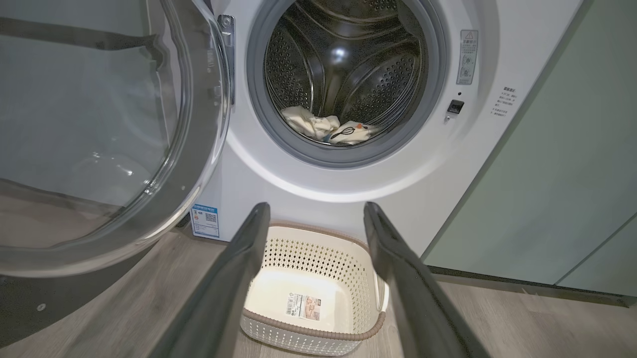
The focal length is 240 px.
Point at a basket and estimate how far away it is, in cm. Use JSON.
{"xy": [318, 332], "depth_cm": 38.7}
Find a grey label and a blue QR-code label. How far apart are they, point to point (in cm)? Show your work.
Grey label: at (468, 54), depth: about 36.5 cm
Blue QR-code label: at (205, 221), depth: about 61.2 cm
Offset in the image plane: about 59.5 cm
Depth offset = 61.2 - 36.5 = 24.7 cm
Total distance = sqrt(offset in the image plane^2 + depth offset^2) = sqrt(59.5^2 + 24.7^2) = 64.4 cm
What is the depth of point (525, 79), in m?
0.361
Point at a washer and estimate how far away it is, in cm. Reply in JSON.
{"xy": [238, 164], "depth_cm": 49.9}
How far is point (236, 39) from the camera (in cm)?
38.3
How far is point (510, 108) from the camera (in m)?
0.388
